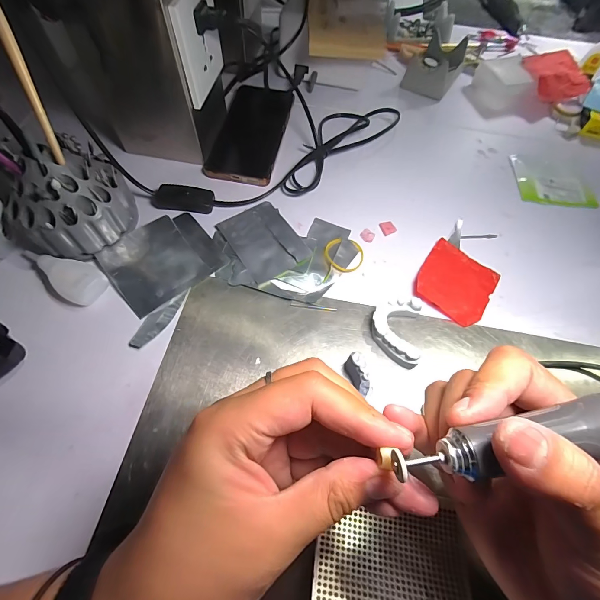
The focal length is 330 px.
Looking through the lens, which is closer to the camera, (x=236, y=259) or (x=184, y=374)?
(x=184, y=374)

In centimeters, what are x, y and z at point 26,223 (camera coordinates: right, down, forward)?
(-24.3, -6.8, 29.5)

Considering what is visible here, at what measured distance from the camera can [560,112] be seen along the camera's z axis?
1.544 ft

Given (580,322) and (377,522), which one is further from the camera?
(580,322)

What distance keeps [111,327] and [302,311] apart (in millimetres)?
174

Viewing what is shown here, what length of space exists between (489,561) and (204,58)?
18.15 inches

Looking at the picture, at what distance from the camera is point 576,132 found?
45.3 centimetres

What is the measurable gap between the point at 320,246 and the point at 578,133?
41.0 cm

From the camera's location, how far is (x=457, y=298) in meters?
0.319

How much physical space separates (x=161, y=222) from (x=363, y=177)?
0.778 ft

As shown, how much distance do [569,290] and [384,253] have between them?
0.189 m

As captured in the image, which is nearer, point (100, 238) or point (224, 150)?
point (100, 238)

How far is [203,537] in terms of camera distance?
13.2 cm

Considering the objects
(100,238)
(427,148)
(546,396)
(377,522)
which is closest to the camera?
(546,396)

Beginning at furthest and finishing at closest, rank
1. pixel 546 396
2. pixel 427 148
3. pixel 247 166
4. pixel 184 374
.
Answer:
pixel 247 166 → pixel 427 148 → pixel 184 374 → pixel 546 396

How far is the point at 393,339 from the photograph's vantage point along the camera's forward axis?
0.287 meters

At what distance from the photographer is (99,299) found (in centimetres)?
31.1

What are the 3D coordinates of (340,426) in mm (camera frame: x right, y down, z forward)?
(17, 55, 144)

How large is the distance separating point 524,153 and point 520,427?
1.473 feet

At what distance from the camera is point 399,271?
1.119 ft

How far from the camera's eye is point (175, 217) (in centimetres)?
36.0

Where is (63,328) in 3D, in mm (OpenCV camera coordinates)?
(-211, 25, 296)

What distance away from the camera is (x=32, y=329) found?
0.291 meters
